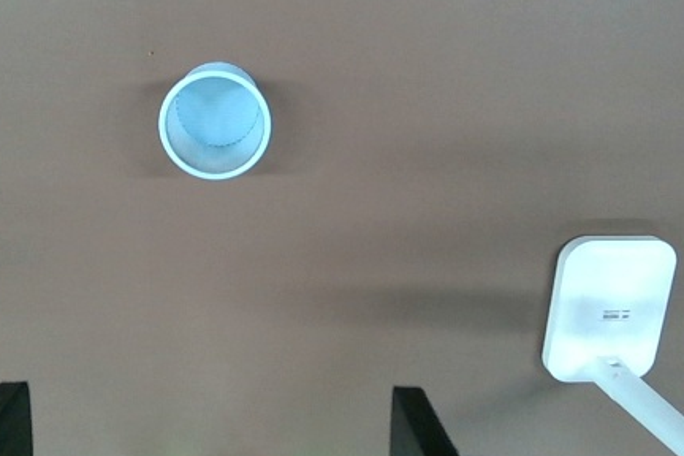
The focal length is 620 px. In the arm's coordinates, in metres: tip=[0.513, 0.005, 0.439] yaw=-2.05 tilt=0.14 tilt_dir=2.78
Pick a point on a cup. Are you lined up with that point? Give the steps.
Cup: pixel (214, 113)
Where the gripper would land: (234, 128)
Gap right in the image ≈ -0.018 m
Gap up in the image ≈ 0.014 m
Image right, in the arm's axes = (cos(yaw), sin(yaw)) = (cos(-2.05), sin(-2.05)) = (-0.461, -0.887)
Image up, in the arm's axes = (-sin(yaw), cos(yaw)) = (0.887, -0.461)
Move = gap right × image right + gap up × image up = -0.018 × (-0.461, -0.887) + 0.014 × (0.887, -0.461) = (0.021, 0.010) m
Target = tip + move = (0.513, 0.005) + (0.021, 0.010) = (0.534, 0.015) m
Distance to move = √(0.021² + 0.010²) = 0.023 m
Lined up (within 0.02 m)? 0.023 ≥ 0.02, so no
